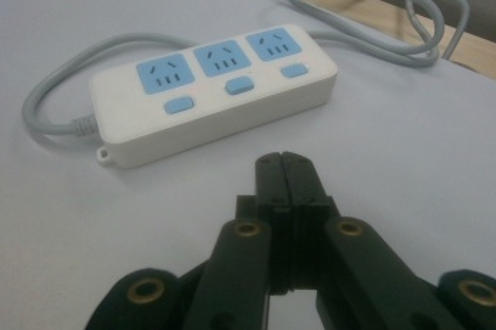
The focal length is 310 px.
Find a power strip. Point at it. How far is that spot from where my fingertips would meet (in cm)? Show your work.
Where the fingertips would meet: at (277, 175), depth ≈ 11.2 cm
Power strip: at (178, 99), depth ≈ 20.3 cm
Ahead = object depth − fingertip depth = 20.3 − 11.2 = 9.1 cm
Right of the fingertips ≈ -5.8 cm
Down from the fingertips ≈ -4.4 cm
Distance = √(ahead² + right² + down²) = √(9.1² + (-5.8)² + (-4.4)²) = 11.7 cm
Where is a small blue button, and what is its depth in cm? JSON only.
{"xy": [240, 85], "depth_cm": 21.0}
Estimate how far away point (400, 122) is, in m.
0.237
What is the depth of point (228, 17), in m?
0.312
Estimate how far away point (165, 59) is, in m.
0.226
